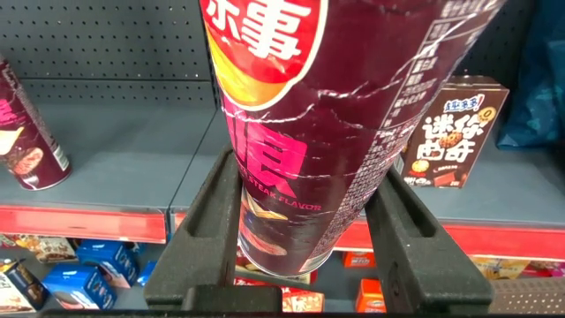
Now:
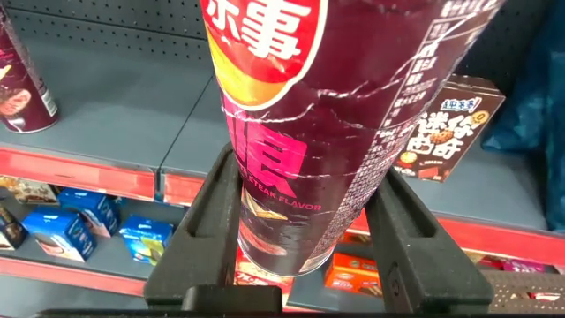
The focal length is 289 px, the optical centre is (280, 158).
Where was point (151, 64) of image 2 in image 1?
[156, 111]
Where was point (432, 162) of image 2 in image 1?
[446, 167]
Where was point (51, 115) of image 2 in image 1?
[63, 169]
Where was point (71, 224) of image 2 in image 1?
[89, 278]
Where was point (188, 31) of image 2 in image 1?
[188, 75]
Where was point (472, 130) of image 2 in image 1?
[482, 128]
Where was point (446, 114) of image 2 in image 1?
[450, 116]
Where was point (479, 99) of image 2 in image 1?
[482, 96]
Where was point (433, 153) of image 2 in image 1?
[445, 158]
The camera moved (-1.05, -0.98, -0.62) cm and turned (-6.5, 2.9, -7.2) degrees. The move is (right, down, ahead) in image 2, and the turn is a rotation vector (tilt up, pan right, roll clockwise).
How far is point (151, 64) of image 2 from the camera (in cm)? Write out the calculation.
In image 1: (156, 111)
Lens distortion: small
With the camera's turn undone = (156, 111) rotated by (6.5, -2.9, 7.2) degrees = (144, 58)
Parallax in x = 144 - 151 = -7 px, too small to triangulate
Depth by eye: about 55.2 cm
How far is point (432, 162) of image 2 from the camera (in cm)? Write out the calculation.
In image 1: (446, 167)
Lens distortion: small
With the camera's turn undone = (446, 167) rotated by (6.5, -2.9, 7.2) degrees = (427, 154)
Parallax in y = 154 - 162 = -8 px, too small to triangulate
Depth by eye: about 39.7 cm
